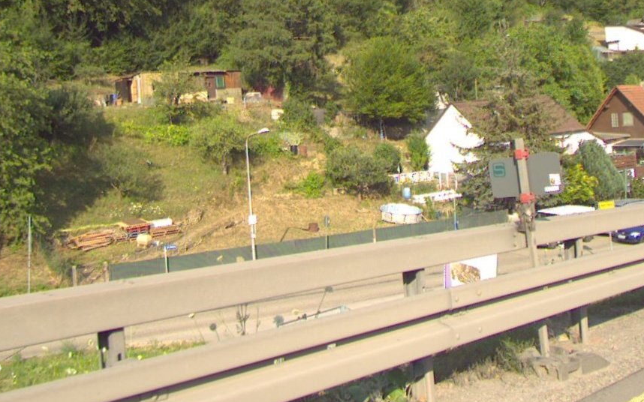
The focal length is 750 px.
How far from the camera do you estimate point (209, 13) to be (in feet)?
242

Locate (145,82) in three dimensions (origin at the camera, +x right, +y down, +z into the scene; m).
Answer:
(-14.73, -9.46, 60.70)

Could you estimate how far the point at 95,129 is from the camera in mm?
54173

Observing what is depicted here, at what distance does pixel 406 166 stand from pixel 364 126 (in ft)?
25.2

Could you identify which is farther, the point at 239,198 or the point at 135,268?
the point at 239,198

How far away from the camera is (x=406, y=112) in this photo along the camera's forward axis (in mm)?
65140

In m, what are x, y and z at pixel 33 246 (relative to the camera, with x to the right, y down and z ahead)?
(-14.97, 2.32, 37.67)

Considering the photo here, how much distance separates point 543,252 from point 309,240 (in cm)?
1331

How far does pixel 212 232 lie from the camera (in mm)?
45271

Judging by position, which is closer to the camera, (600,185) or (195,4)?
(600,185)

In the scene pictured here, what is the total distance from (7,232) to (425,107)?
4335 cm

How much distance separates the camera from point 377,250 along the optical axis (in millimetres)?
42067

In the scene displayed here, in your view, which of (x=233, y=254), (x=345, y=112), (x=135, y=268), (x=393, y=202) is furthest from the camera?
(x=345, y=112)

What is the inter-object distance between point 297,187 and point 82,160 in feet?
49.7

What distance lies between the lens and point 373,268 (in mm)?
39736

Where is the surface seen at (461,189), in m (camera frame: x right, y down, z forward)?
(9.09, -0.80, 50.88)

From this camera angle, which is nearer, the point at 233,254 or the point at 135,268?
the point at 135,268

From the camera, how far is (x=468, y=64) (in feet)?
241

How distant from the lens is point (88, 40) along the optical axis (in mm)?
68969

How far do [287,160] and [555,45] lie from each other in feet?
107

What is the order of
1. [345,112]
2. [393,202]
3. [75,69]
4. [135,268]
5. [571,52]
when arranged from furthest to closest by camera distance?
[571,52] → [345,112] → [75,69] → [393,202] → [135,268]

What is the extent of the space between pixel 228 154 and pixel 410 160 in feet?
50.9

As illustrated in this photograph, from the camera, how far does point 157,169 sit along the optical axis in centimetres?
5093
